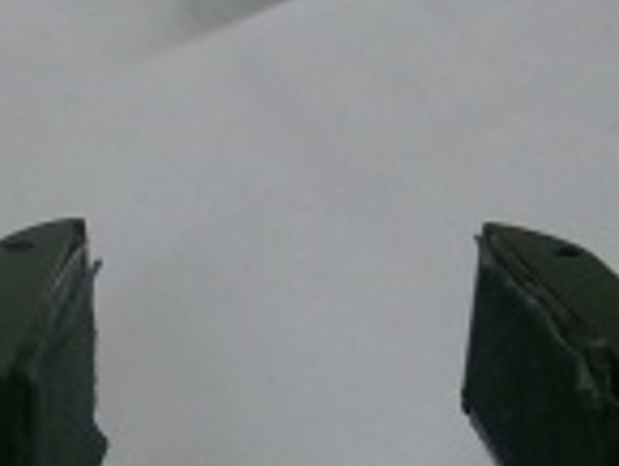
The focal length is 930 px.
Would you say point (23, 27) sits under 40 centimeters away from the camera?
Yep
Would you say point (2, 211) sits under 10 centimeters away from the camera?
Nope
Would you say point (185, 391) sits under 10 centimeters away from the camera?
Nope
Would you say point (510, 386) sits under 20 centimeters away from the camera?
Yep
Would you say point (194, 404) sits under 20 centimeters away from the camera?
Yep
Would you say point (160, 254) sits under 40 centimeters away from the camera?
Yep
